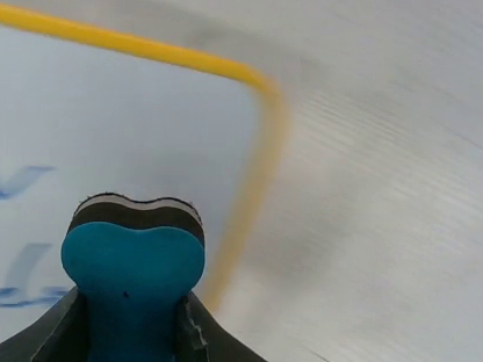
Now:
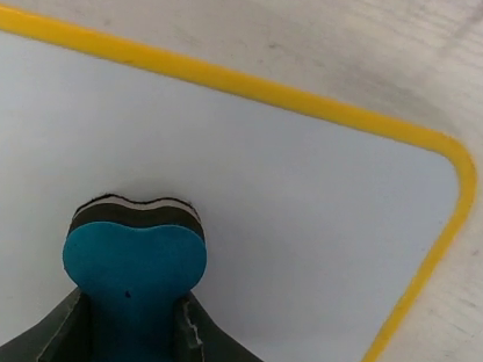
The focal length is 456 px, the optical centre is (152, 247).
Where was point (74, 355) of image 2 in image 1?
on the gripper
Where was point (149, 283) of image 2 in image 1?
moved
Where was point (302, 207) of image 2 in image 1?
hidden
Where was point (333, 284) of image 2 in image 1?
hidden
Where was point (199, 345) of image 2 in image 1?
on the gripper
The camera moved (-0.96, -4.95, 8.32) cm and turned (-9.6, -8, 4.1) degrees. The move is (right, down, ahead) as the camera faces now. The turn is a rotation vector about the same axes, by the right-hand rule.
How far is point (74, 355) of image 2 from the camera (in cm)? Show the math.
Match in image 1: it moves with the camera, so can't triangulate
Estimated depth ≈ 10.3 cm
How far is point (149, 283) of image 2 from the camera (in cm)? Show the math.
Match in image 1: it moved, so can't triangulate
Estimated depth ≈ 12.6 cm
